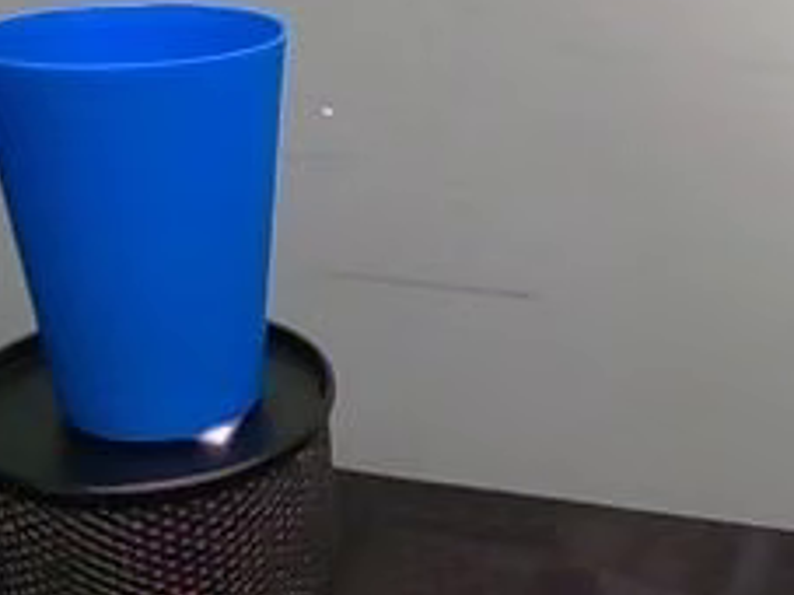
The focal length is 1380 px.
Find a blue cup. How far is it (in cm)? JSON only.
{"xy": [131, 113], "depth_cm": 25.0}
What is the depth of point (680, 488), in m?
0.749
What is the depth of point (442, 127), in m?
0.693
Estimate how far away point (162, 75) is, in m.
0.248
